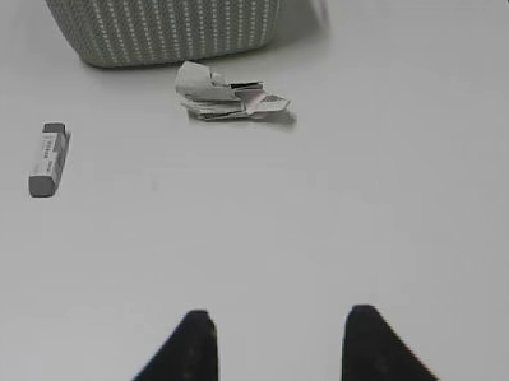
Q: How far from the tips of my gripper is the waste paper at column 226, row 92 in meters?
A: 0.384
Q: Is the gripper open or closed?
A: The gripper is open.
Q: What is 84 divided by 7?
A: It is 12.
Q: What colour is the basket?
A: The basket is grey.
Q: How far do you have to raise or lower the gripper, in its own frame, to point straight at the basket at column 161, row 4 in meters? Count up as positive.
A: 0.031
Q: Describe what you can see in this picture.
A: A crumpled piece of paper, a small grey and white block-shaped item and part of a grey woven-look basket sit on a pale surface, with two dark gripper fingers at the bottom edge.
